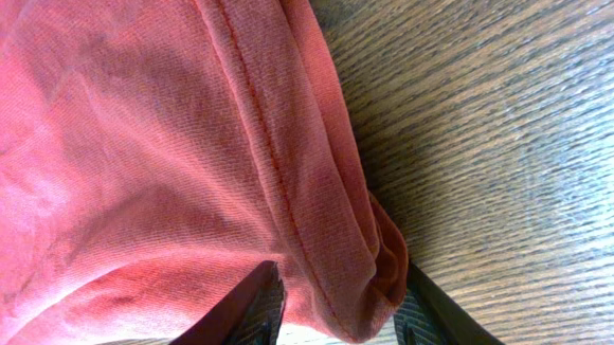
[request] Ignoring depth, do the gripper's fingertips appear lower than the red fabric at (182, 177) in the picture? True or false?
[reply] True.
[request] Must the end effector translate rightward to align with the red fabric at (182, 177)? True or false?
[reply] False.
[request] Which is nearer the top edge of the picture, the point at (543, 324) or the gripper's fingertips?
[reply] The gripper's fingertips.
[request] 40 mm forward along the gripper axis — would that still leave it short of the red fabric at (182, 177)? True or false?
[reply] False.
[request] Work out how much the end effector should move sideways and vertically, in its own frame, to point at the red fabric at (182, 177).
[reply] Left by 44 mm, up by 24 mm.
